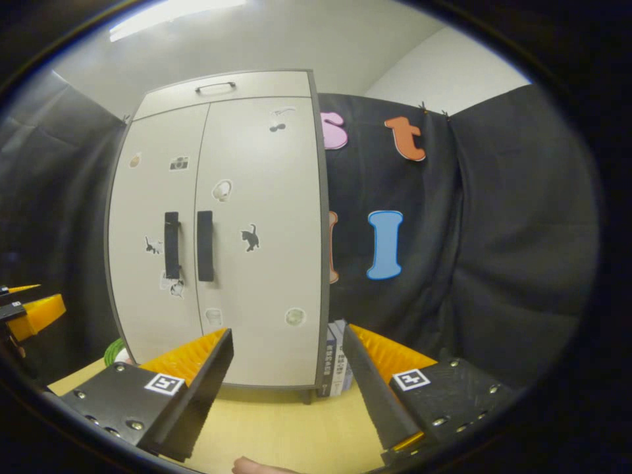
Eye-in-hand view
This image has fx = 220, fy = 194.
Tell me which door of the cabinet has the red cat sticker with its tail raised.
The right door, but the cat is black, not red.
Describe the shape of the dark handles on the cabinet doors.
They are long, upright rectangular bars.
Please report the distance between the lens and the point at (441, 135).
approx. 82.6 cm
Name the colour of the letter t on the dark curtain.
Orange.
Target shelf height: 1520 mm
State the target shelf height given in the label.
1520 mm
